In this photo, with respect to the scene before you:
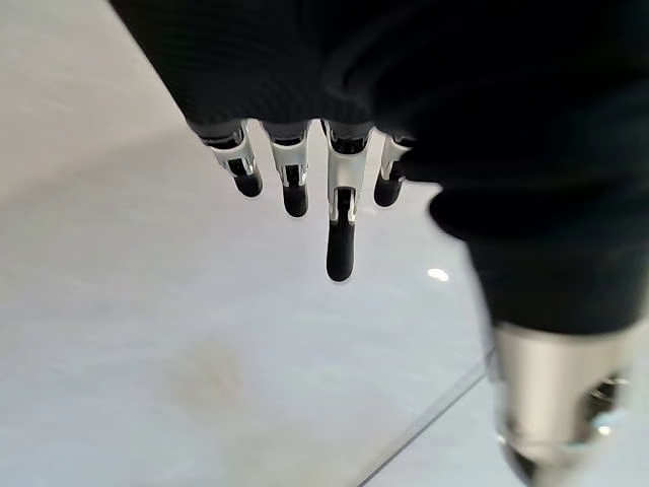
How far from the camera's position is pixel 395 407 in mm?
600

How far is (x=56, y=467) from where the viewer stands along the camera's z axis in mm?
467

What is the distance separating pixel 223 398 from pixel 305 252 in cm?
28.6

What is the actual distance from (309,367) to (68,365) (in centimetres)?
37.8

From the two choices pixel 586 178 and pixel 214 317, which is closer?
pixel 586 178

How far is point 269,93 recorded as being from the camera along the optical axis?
2.85 inches

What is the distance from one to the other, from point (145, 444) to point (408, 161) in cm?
62.3

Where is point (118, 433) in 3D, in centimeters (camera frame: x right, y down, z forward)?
(-33.5, 26.9, 50.0)

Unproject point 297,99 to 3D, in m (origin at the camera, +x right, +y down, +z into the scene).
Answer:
(-0.008, -0.037, 0.073)

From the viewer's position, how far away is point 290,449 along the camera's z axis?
56.2 cm

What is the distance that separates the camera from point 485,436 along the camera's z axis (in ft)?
2.067

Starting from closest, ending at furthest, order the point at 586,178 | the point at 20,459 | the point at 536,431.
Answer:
1. the point at 586,178
2. the point at 536,431
3. the point at 20,459

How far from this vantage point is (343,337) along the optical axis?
58.5cm

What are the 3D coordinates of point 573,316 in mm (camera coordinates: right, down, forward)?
(63, 14, 82)

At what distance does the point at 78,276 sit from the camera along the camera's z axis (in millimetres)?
498

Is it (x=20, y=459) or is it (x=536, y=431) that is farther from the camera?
(x=20, y=459)

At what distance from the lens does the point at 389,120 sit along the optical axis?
63 millimetres

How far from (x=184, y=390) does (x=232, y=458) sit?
0.143 metres

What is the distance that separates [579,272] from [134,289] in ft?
1.891

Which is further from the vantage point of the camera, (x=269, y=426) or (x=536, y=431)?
(x=269, y=426)

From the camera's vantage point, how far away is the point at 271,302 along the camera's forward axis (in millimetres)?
561

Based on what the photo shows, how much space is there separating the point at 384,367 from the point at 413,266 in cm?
20.2

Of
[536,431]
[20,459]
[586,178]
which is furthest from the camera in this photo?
[20,459]
